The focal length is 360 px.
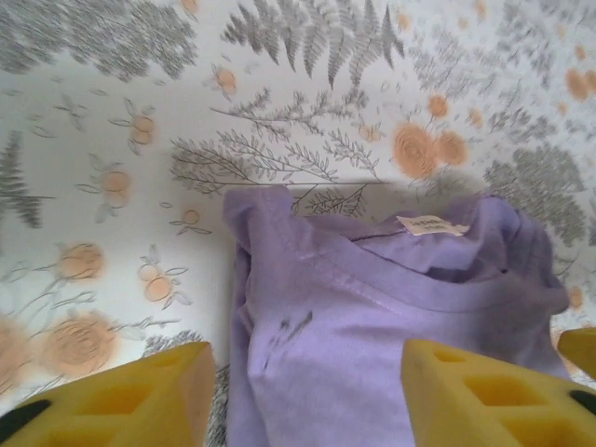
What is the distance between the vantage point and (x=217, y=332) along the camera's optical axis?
7.74 inches

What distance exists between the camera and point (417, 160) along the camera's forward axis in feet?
0.937

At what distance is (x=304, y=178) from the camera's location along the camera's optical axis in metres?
0.239

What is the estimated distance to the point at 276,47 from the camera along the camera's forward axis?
25.1 cm

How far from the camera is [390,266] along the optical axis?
181mm

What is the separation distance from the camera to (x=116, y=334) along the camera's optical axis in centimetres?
17.7

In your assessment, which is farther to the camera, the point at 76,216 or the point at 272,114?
the point at 272,114

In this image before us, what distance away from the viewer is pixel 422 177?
0.284m

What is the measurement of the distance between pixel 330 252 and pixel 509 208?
0.153 metres

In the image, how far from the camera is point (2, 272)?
163 mm

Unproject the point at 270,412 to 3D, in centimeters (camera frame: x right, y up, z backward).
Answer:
(-1.4, -8.4, -16.0)

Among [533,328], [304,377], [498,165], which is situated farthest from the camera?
[498,165]

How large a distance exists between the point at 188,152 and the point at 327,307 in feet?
0.395

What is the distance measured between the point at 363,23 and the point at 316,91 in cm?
8.6

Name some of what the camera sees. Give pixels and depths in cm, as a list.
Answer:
- t-shirt [372, 316]: 17.1 cm
- white neck label [431, 225]: 20.5 cm

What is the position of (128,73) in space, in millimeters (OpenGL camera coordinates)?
(-99, 86, -205)

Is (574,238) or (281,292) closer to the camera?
(281,292)

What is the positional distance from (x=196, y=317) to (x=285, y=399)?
0.216 ft
